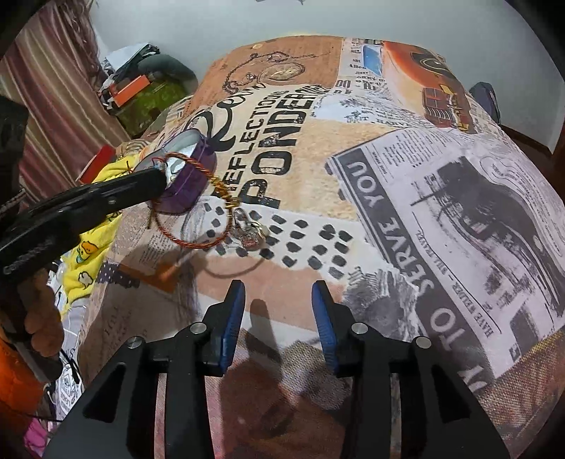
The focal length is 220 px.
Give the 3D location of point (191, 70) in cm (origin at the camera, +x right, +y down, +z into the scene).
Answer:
(-65.6, -127.7, 125.6)

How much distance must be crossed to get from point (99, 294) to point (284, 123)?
28.3cm

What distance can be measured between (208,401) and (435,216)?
21.2 centimetres

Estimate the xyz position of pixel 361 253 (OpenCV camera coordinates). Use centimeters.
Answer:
(6.0, 1.4, 14.4)

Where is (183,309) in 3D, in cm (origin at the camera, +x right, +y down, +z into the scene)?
(-6.9, 5.6, 14.6)

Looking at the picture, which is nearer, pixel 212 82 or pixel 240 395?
pixel 240 395

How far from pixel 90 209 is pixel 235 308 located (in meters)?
0.085

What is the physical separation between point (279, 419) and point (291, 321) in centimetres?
6.6

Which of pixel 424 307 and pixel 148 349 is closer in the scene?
pixel 148 349

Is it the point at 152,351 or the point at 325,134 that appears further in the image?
the point at 325,134

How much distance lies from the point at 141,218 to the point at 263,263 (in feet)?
0.518

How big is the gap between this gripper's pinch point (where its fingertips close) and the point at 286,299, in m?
0.013

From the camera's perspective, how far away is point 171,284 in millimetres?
157

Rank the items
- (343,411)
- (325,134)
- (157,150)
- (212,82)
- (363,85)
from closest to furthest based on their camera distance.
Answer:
(343,411) → (325,134) → (157,150) → (363,85) → (212,82)

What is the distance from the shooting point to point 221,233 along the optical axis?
0.178 m

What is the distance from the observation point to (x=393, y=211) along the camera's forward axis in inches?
5.98

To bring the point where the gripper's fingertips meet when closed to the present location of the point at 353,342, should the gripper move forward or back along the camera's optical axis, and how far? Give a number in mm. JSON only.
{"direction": "back", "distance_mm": 58}

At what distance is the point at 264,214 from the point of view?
179 mm

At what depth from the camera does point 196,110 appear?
1.535ft

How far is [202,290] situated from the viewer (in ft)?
0.501

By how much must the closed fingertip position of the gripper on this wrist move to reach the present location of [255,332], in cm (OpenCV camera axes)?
(-1.4, 2.7, 0.0)

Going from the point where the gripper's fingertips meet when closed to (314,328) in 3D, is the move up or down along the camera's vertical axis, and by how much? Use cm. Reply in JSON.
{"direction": "down", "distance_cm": 2.2}

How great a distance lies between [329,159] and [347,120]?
6.0 cm

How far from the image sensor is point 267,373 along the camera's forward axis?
4.45 inches

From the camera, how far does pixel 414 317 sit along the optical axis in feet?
0.349

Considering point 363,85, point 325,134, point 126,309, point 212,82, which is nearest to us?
point 126,309

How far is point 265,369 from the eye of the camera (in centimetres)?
11.5
